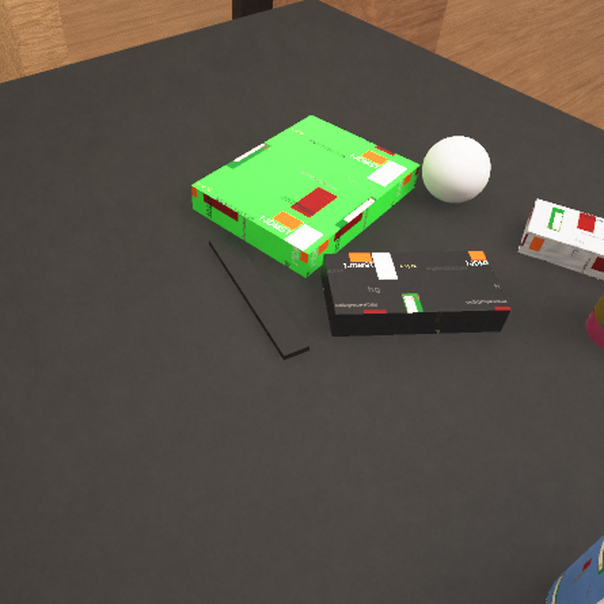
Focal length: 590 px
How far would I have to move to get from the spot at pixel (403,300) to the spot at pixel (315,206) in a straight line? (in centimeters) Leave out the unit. 11.3
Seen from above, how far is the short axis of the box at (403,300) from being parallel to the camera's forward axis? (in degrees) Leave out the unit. 6
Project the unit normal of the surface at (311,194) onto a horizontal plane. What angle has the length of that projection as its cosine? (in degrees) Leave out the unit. 90
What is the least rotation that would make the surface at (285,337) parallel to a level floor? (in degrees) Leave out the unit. 0
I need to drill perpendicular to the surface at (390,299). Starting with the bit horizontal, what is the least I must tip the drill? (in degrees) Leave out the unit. 90
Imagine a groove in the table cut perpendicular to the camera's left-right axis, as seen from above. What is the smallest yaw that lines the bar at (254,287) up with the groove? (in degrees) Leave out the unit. 34
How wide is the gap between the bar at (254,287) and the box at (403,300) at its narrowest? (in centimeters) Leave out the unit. 2.0
